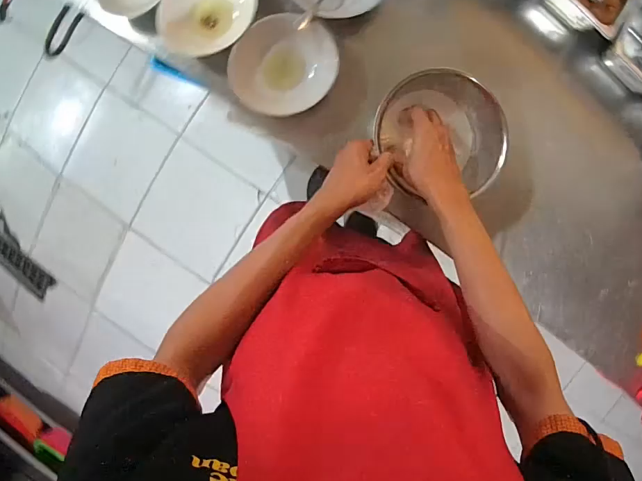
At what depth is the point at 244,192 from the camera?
1.505 meters

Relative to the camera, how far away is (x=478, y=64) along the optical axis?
0.675 m

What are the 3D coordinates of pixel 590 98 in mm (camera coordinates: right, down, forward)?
(506, -283, 672)

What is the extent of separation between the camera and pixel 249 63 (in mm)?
640

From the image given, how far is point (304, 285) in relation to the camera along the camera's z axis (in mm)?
473

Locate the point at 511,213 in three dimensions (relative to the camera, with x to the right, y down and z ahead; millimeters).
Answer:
(335, -51, 706)

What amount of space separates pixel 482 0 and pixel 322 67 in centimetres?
34.5

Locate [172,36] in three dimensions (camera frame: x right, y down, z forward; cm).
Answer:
(-25.8, -34.1, 63.2)

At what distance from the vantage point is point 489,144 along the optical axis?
63.0cm

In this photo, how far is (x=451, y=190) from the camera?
1.675 feet

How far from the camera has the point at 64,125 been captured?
147.2 centimetres

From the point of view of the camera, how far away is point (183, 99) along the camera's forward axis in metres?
1.443

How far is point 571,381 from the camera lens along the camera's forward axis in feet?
5.910
